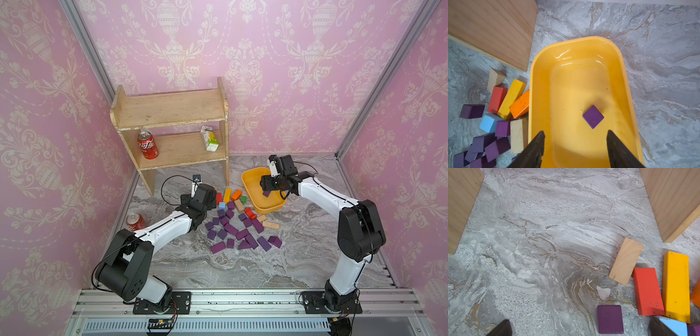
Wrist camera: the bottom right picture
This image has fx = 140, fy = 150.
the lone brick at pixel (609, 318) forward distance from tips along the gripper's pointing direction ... 5.1 centimetres
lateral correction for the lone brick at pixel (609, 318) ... Right
